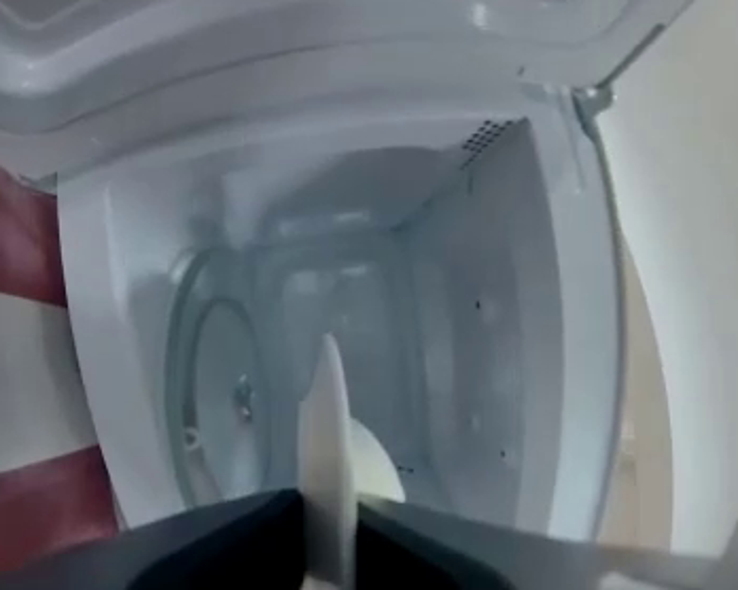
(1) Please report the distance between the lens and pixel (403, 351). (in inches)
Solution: 16
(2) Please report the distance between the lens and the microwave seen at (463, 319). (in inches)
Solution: 11
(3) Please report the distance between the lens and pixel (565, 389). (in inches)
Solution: 5
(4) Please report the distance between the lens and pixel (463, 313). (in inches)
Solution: 11
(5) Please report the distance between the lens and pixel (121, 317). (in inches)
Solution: 4
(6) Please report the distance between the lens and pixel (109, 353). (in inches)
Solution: 4
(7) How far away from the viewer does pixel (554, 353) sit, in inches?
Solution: 5
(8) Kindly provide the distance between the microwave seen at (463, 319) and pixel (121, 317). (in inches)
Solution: 10
